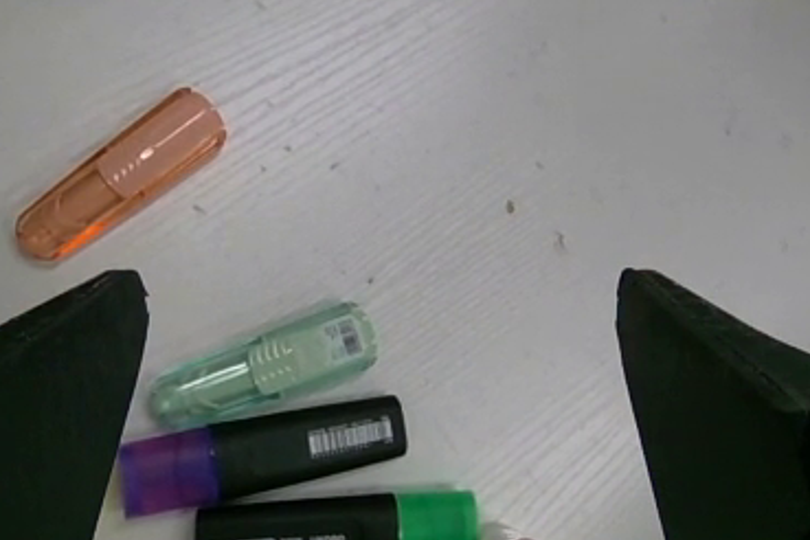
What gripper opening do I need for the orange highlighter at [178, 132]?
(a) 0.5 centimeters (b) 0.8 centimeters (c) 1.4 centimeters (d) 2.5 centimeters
d

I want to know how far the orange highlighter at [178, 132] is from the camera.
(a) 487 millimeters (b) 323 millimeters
b

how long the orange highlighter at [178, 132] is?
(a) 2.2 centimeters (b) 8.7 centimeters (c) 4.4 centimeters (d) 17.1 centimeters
b

